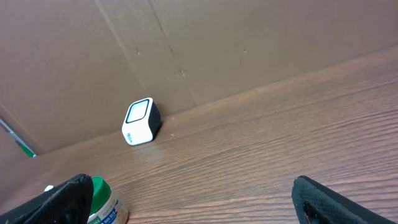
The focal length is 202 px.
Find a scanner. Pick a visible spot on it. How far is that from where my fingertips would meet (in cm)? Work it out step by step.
Where the fingertips would meet: at (196, 185), depth ≈ 9.5 cm
Scanner: at (140, 121), depth ≈ 56.2 cm
Forward = object depth - fingertip depth = 56.2 - 9.5 = 46.7 cm
Right of the fingertips ≈ -15.9 cm
Down from the fingertips ≈ -0.5 cm
Straight-line distance = √(forward² + right² + down²) = √(46.7² + (-15.9)² + (-0.5)²) = 49.3 cm
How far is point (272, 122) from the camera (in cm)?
42.4
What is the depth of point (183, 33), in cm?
56.1
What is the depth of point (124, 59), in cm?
62.8
